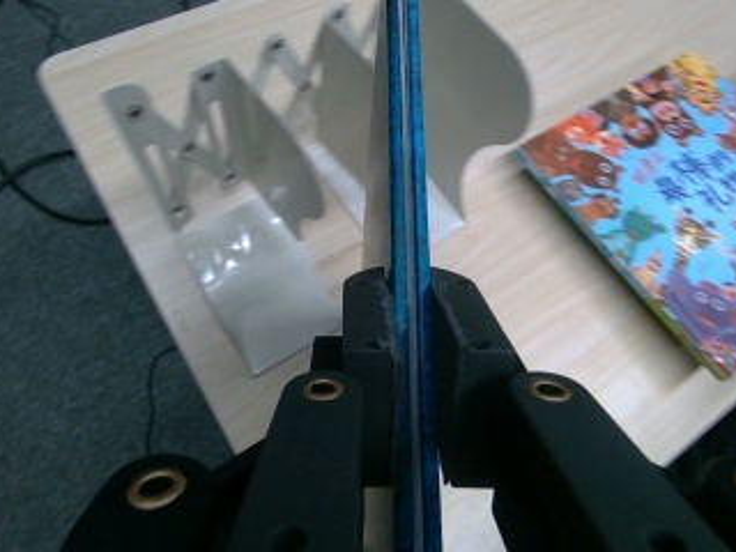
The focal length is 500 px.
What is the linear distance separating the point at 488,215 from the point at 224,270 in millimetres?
244

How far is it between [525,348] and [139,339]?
33.22 inches

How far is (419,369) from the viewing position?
0.303 ft

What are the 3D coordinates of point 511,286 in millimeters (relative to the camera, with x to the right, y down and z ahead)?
(127, 9, 443)

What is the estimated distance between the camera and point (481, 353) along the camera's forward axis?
0.08 m

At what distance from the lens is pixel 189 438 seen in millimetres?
955

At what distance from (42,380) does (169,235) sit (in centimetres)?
75.4

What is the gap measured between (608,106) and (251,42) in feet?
1.19

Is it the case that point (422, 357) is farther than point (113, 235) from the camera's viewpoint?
No

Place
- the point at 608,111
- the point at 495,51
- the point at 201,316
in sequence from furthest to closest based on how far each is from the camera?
the point at 608,111 > the point at 201,316 > the point at 495,51

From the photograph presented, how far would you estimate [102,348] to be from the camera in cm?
99.7

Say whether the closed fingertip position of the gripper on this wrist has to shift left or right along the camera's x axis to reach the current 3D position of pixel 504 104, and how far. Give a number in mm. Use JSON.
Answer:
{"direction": "right", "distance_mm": 85}

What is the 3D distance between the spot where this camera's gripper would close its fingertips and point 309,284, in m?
0.31

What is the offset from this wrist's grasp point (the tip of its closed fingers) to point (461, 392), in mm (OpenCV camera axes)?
(7, 11, -35)

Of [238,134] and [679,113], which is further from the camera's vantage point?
[679,113]

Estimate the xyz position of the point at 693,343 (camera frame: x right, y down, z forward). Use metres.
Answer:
(0.263, 0.055, 0.404)

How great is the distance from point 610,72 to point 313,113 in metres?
0.34

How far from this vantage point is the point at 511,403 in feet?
0.23

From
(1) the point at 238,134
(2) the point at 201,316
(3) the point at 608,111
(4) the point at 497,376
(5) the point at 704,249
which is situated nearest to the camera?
(4) the point at 497,376

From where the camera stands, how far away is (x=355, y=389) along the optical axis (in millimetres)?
71

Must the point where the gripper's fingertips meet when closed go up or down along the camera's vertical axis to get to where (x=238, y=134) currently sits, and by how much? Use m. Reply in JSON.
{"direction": "up", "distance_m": 0.110}

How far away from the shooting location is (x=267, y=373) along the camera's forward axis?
1.273ft

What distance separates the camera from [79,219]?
1.09 m

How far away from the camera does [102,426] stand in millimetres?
944

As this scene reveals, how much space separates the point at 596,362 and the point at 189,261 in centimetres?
35.4

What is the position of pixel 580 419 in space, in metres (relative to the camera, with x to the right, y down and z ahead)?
(0.028, 0.019, 0.065)

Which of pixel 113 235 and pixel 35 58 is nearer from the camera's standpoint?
pixel 113 235
